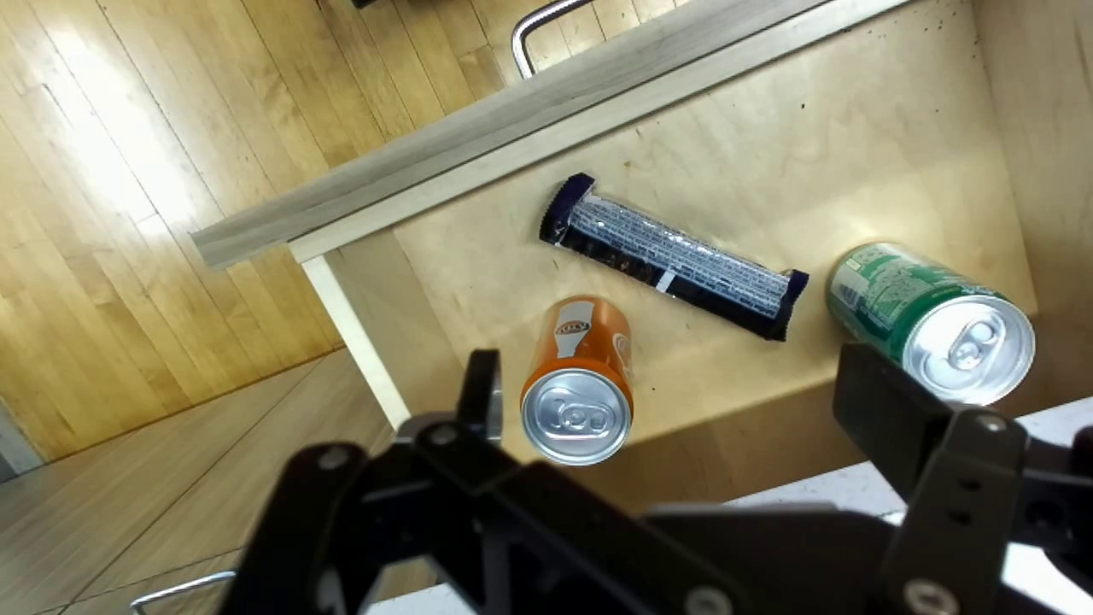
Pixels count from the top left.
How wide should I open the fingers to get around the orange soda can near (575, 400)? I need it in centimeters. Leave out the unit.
5.0
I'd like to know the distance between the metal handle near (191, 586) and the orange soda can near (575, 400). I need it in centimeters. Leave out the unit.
38.3
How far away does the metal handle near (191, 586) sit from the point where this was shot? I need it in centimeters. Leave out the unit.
48.3
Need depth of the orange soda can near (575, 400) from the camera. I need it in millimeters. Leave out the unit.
298
